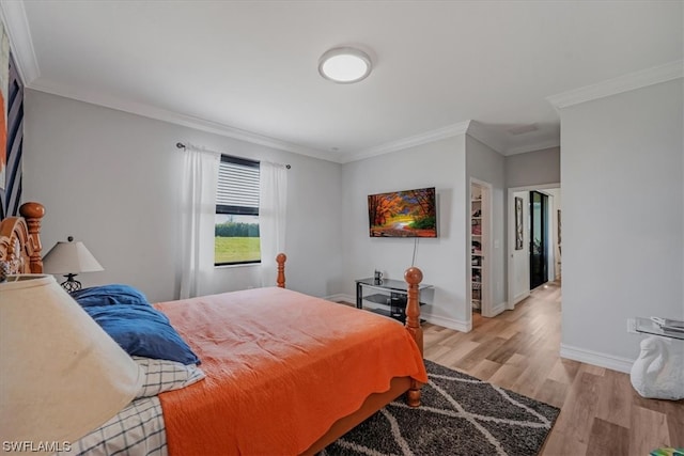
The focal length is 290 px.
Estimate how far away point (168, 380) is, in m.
1.22
